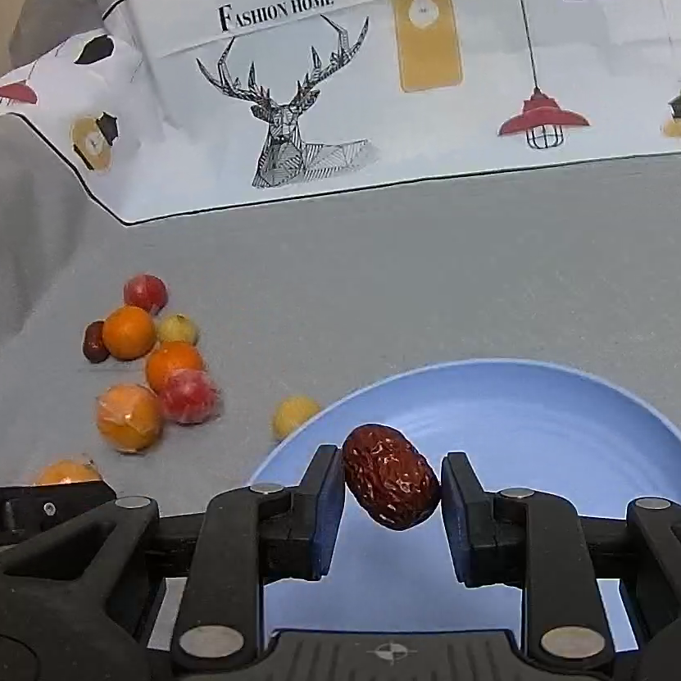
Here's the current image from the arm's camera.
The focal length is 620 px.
The dark wrinkled date located at (388, 475) sits 143 mm from the camera.
The real width of the dark wrinkled date located at (388, 475) is roughly 19 mm.
In terms of distance to the camera, between the orange located at (128, 331) and the blue plate the larger belongs to the orange.
